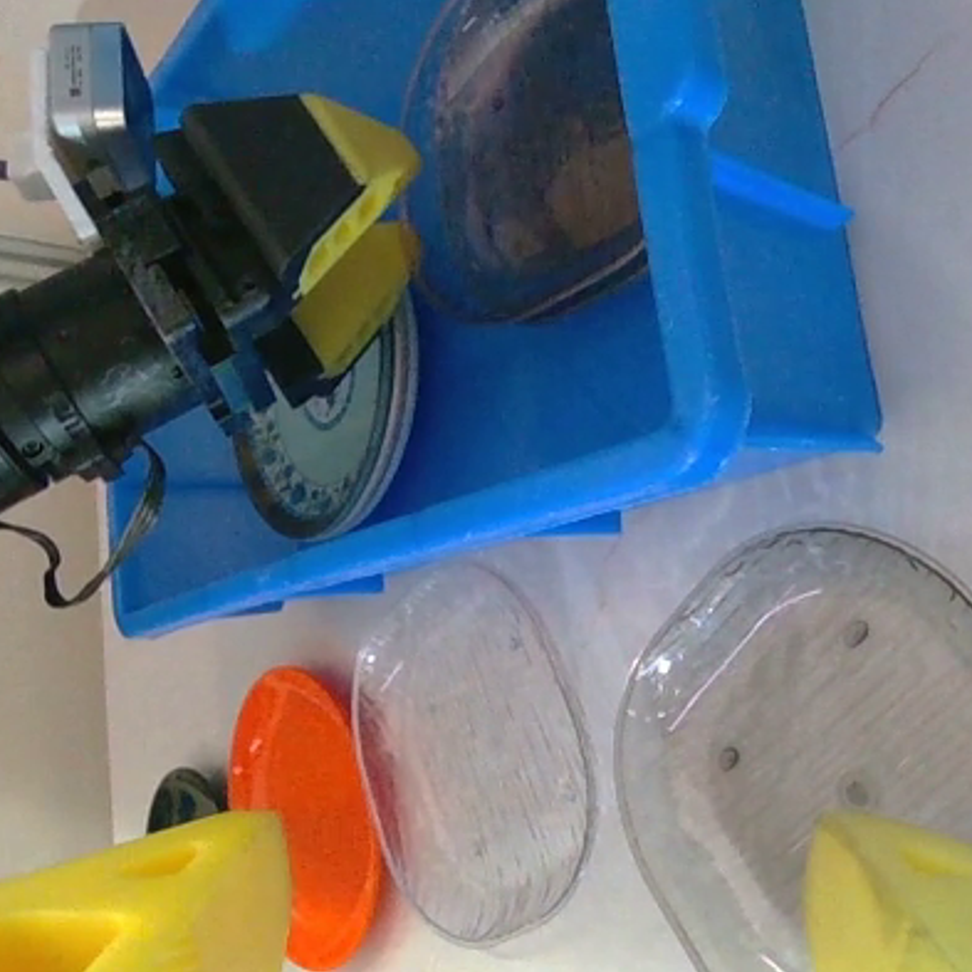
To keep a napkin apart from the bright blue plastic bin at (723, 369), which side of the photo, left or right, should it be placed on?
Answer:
left
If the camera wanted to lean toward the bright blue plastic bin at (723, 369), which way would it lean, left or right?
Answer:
right
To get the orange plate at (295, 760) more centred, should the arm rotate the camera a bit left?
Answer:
yes
